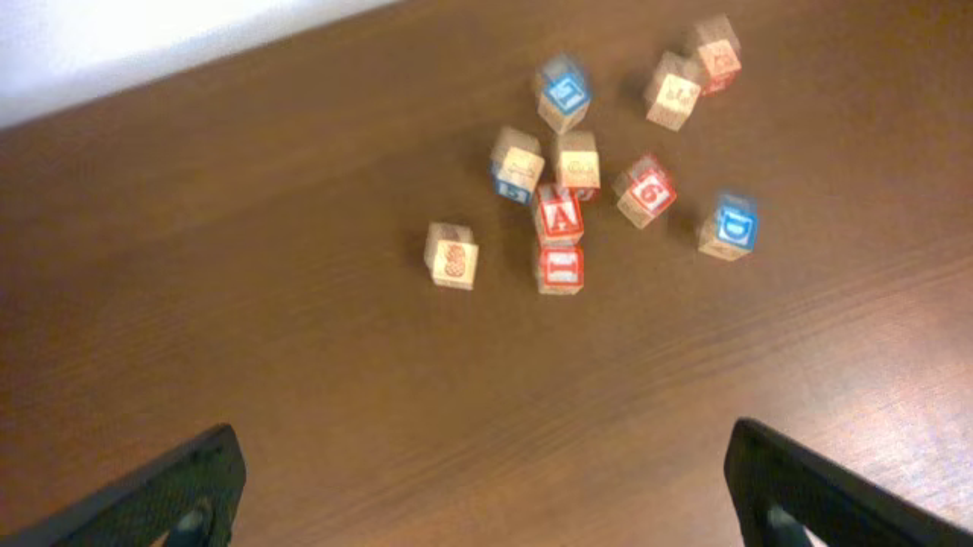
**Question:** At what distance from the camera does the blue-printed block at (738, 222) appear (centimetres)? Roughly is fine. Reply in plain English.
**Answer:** The distance between the camera and the blue-printed block at (738, 222) comes out to 38 cm.

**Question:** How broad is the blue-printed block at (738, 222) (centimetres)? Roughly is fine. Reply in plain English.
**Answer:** To grasp the blue-printed block at (738, 222), the gripper must open about 3 cm.

